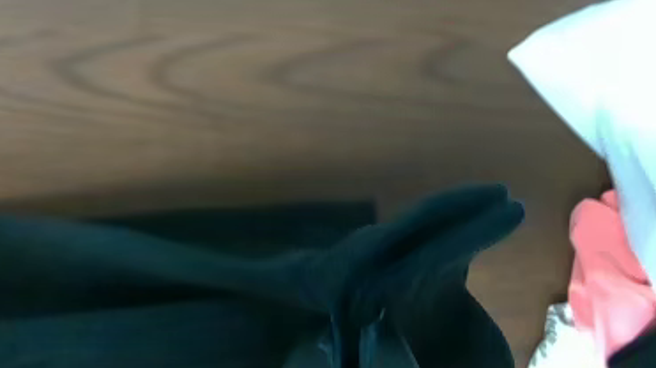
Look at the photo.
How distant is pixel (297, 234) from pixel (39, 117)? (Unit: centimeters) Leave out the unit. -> 26.2
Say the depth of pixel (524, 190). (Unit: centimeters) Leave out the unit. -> 43.0
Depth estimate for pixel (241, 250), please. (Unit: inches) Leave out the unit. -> 17.2
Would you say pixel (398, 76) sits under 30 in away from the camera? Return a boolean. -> True
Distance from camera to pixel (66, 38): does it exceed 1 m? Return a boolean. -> False
